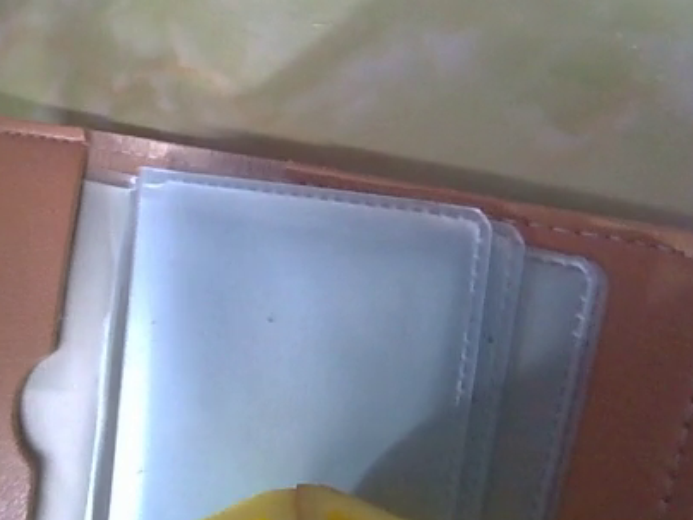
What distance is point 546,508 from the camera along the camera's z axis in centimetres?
8.3

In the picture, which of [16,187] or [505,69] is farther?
[16,187]

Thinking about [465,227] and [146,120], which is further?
[146,120]

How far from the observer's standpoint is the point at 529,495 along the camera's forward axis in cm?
8.4

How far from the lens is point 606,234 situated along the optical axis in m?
0.081

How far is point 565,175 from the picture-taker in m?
0.084

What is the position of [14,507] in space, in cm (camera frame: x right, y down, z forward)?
(-6.2, 4.6, 11.9)

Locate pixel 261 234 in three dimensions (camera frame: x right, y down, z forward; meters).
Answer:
(-0.012, -0.004, 0.095)

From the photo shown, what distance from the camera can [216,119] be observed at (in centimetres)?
10.7

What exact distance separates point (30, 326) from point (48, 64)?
5.0 centimetres

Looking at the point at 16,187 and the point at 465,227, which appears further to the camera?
the point at 16,187

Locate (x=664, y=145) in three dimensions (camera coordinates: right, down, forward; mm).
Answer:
(36, -13, 80)

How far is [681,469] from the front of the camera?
79 millimetres

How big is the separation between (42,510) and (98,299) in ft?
0.142

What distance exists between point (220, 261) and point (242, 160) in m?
0.016

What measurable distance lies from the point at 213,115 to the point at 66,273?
0.039m

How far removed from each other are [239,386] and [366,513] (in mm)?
28

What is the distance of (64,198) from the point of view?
11.4 centimetres

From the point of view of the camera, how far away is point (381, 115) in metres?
0.094

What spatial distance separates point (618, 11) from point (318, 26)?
40mm

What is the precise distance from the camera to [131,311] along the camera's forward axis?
0.349 ft
